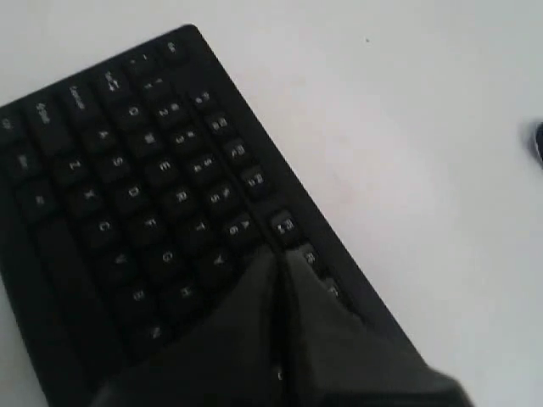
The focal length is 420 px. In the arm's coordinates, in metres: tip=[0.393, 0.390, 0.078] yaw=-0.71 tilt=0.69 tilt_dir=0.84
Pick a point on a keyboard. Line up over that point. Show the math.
Keyboard: at (128, 195)
Where the gripper would land: (266, 314)
Gap right in the picture: about -0.069 m
Gap up in the picture: about 0.054 m
Picture right, in the arm's axes = (cos(yaw), sin(yaw)) = (cos(-0.71), sin(-0.71)) = (0.758, -0.652)
Picture up, in the arm's axes = (-sin(yaw), cos(yaw)) = (0.652, 0.758)
Move = gap right * picture right + gap up * picture up = -0.069 * (0.758, -0.652) + 0.054 * (0.652, 0.758) = (-0.017, 0.086) m
Goal = tip + move = (0.393, 0.390) + (-0.017, 0.086) = (0.376, 0.476) m
Distance to move = sqrt((-0.017)^2 + 0.086^2) = 0.088 m
Lined up before moving (within 0.02 m)? 0.088 >= 0.02, so no
